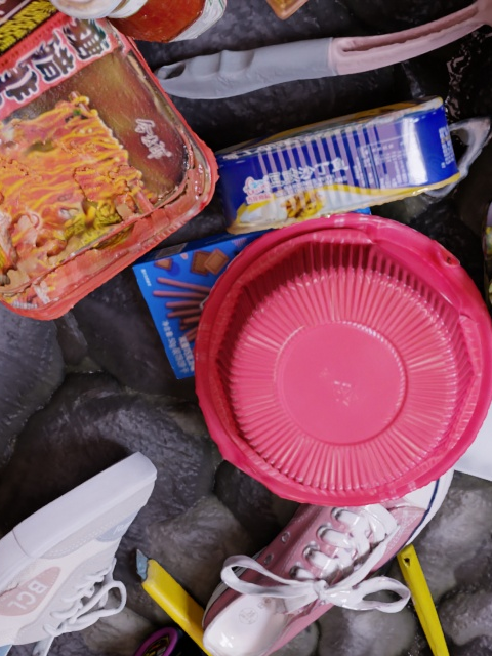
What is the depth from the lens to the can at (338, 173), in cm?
56.5
